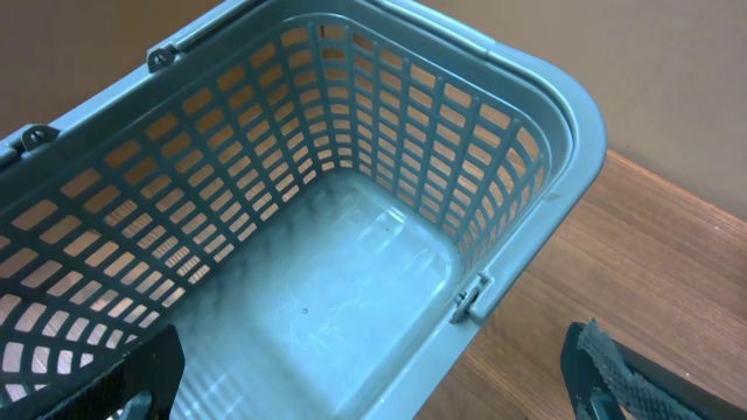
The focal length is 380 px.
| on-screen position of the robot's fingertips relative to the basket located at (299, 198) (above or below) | below |
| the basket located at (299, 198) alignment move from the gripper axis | 9.9 cm left / 13.4 cm down |
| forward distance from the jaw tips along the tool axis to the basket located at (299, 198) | 38.6 cm |
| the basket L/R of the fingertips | left |
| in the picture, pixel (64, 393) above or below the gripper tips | below |
